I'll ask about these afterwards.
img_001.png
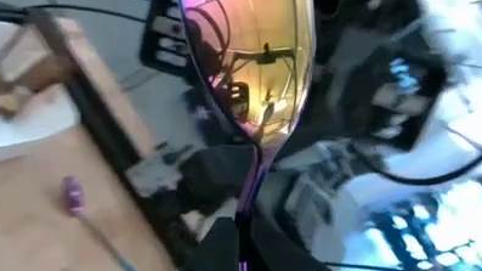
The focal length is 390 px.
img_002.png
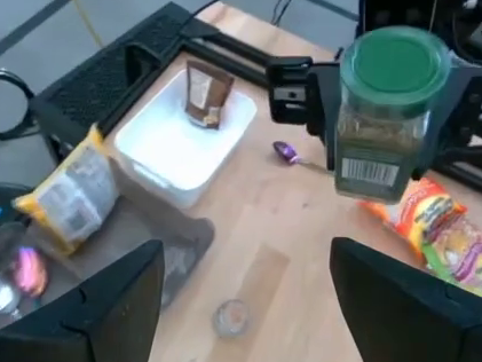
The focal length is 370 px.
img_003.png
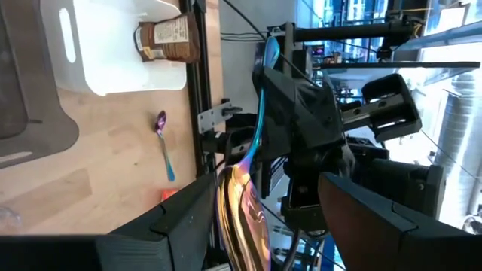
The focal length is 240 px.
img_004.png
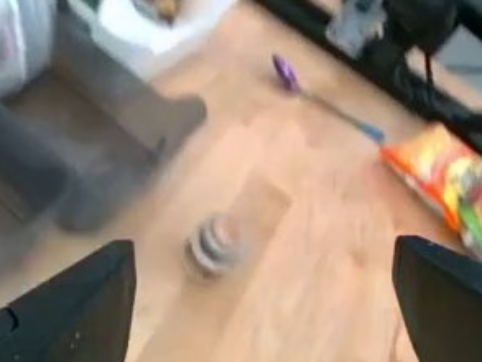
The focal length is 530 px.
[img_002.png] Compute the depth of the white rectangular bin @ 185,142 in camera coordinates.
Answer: Roughly 61.3 centimeters.
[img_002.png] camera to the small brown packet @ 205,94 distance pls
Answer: About 57.4 centimeters from the camera.
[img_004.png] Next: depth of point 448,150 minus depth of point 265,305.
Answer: Point 448,150 is farther by 20.1 centimeters.
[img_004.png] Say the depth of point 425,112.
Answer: Somewhere near 73.5 centimeters.
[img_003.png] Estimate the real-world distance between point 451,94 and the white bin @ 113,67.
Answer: Just about 460.8 centimeters.
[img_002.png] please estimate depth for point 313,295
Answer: Estimated at 52.9 centimeters.
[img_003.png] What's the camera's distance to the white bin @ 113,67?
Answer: It's roughly 39.7 centimeters from the lens.
